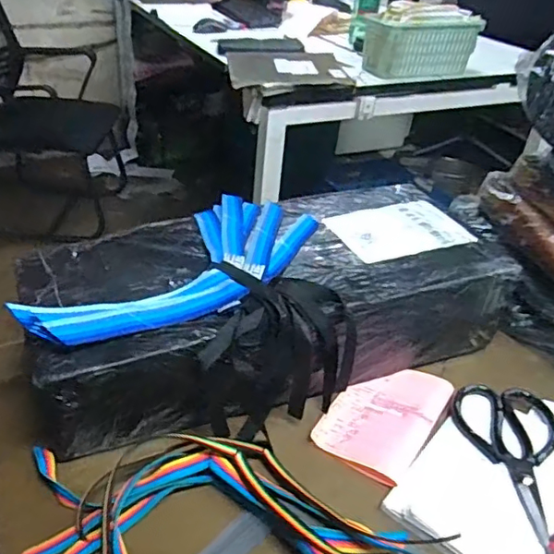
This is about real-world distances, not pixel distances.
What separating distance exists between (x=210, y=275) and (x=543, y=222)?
16.42 inches

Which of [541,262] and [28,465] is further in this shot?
[541,262]

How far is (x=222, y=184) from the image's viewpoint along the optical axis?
2845mm

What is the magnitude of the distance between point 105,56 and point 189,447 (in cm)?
256.3

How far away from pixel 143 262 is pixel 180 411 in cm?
16.8

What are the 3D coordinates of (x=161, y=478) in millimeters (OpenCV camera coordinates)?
(-104, 181, 483)

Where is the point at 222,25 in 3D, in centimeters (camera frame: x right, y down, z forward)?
(-18.7, -83.4, 194.3)

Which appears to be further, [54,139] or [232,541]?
[54,139]

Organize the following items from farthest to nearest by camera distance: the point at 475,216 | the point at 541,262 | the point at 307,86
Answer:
the point at 307,86
the point at 475,216
the point at 541,262

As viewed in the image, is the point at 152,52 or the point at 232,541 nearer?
the point at 232,541

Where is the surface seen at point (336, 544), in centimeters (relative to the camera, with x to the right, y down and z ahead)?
(4.9, 22.3, 46.0)

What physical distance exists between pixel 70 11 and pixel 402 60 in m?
1.675

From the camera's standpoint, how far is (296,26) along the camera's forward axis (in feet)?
6.584

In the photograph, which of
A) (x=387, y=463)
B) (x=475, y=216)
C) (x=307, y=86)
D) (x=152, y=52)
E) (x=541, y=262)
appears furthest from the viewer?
(x=152, y=52)

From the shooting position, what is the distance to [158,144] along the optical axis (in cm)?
275.4

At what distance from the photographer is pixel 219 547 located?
0.456m

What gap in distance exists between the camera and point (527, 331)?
2.320 ft

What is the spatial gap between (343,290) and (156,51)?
226.1 centimetres

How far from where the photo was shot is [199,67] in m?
2.584

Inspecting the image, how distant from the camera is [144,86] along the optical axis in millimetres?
2598

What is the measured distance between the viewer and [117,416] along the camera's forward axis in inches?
20.12

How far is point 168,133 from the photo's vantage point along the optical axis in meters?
2.726

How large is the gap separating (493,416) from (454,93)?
1.254 meters
